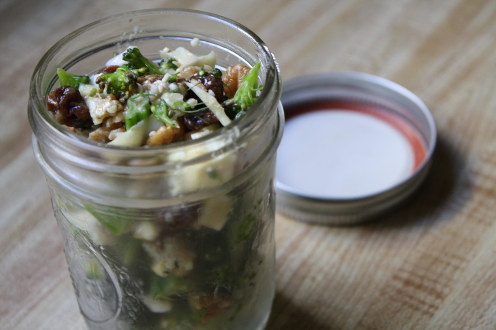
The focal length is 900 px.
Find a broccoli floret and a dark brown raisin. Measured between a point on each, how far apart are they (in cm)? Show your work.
Broccoli floret: at (244, 95), depth ≈ 29.8 cm
Dark brown raisin: at (69, 107), depth ≈ 30.0 cm
Gap in the image plane ≈ 5.9 cm
Depth gap = 30.0 − 29.8 = 0.2 cm
Distance = √(gap in the image plane² + depth gap²) = √(5.9² + 0.2²) = 5.9 cm
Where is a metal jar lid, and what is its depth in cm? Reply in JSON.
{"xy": [350, 147], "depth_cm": 43.3}
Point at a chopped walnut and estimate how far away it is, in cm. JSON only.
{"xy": [170, 256], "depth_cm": 29.8}
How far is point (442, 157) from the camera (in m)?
0.435
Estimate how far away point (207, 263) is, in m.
0.306
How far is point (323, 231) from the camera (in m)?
0.402
